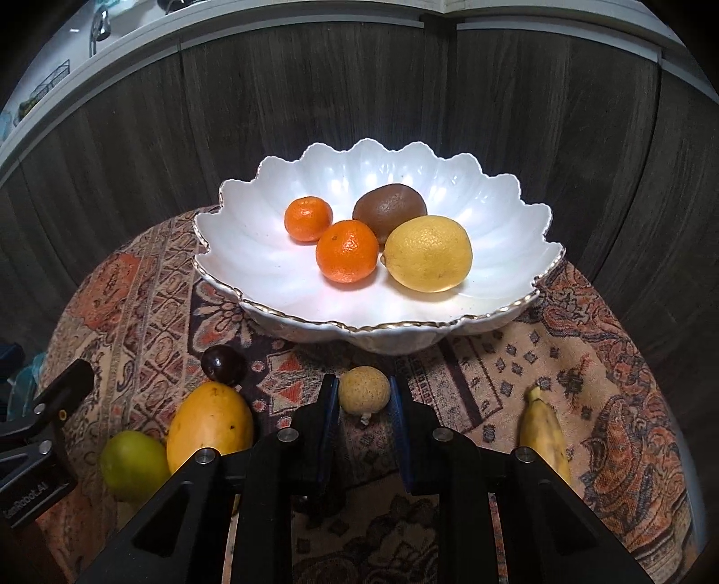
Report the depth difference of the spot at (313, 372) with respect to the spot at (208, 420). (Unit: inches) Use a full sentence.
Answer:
The spot at (313, 372) sits deeper in the scene than the spot at (208, 420), by 2.2 inches.
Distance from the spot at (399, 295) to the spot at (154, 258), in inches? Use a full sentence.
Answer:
Going straight from the spot at (154, 258) to the spot at (399, 295) covers 11.1 inches.
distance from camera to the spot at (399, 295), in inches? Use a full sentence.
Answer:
Seen from the camera, the spot at (399, 295) lies at a depth of 8.0 inches.
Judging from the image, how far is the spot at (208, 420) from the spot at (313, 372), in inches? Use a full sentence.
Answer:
distance from the spot at (208, 420) to the spot at (313, 372) is roughly 2.9 inches
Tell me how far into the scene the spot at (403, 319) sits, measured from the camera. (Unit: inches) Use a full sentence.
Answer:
Seen from the camera, the spot at (403, 319) lies at a depth of 7.5 inches.
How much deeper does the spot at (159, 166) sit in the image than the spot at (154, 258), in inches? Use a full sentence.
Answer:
The offset in depth of the spot at (159, 166) relative to the spot at (154, 258) is 2.5 inches.
